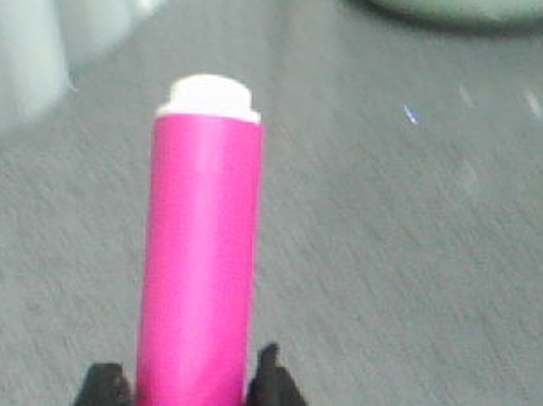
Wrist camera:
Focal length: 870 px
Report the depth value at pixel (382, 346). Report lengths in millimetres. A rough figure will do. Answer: Approx. 456 mm.
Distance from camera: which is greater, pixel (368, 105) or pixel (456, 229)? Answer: Pixel (368, 105).
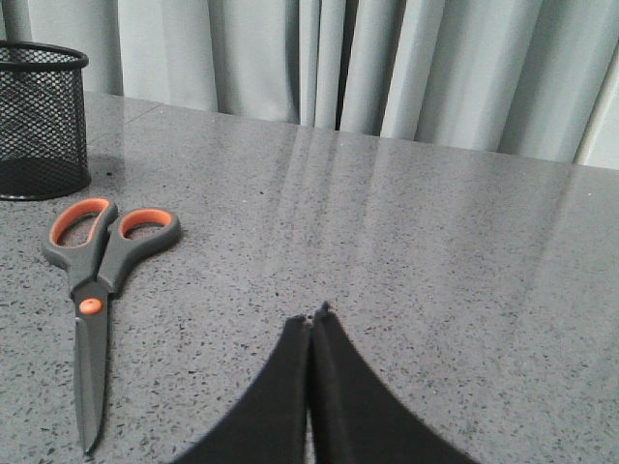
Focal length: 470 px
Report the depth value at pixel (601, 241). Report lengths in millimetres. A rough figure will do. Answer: Approx. 411 mm.
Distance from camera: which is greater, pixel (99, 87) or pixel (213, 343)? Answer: Pixel (99, 87).
